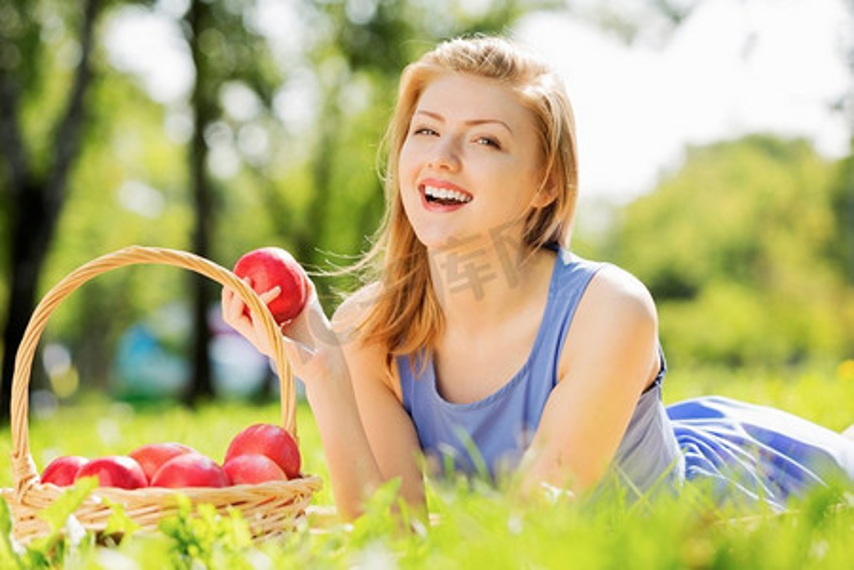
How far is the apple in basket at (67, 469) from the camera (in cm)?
250.4
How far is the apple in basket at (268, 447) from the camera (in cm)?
246.9
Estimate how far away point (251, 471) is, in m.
2.37
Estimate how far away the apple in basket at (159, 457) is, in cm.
259.2
